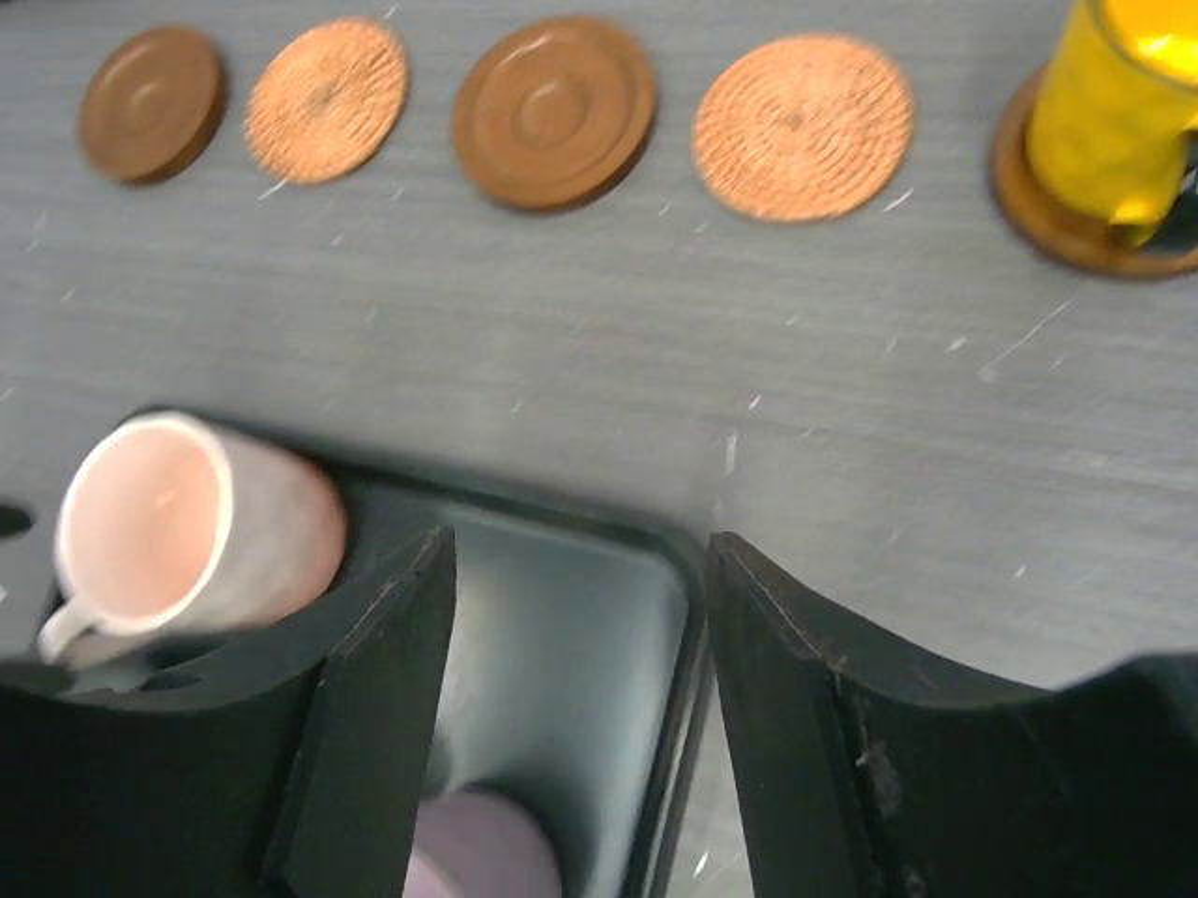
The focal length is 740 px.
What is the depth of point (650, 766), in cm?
30.5
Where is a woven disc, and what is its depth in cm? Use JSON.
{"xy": [805, 126], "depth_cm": 34.0}
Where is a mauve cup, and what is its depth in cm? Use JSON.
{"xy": [480, 846], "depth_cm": 26.1}
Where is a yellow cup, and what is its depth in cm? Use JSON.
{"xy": [1112, 126], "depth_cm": 24.6}
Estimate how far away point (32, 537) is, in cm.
43.1
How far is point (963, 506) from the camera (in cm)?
29.4
